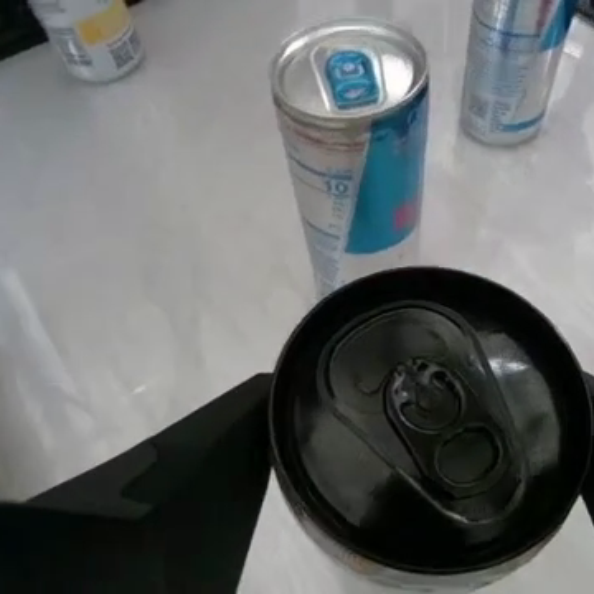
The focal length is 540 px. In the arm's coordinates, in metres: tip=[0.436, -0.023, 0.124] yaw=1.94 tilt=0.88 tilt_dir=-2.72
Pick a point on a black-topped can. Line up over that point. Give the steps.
Black-topped can: pixel (426, 413)
Spot straight below the gripper: (413, 395)
Gap right in the picture ≈ 0.002 m
Gap up in the picture ≈ -0.009 m
Picture right, in the arm's axes = (cos(yaw), sin(yaw)) = (cos(1.94), sin(1.94)) = (-0.361, 0.933)
Picture up, in the arm's axes = (-sin(yaw), cos(yaw)) = (-0.933, -0.361)
Move = gap right · picture right + gap up · picture up = 0.002 · (-0.361, 0.933) + (-0.009) · (-0.933, -0.361) = (0.008, 0.005) m
New position = tip + move = (0.436, -0.023) + (0.008, 0.005) = (0.444, -0.018) m
Length of the move = √(0.008² + 0.005²) = 0.009 m
Lined up to begin with (within 0.02 m)? 0.009 < 0.02, so yes
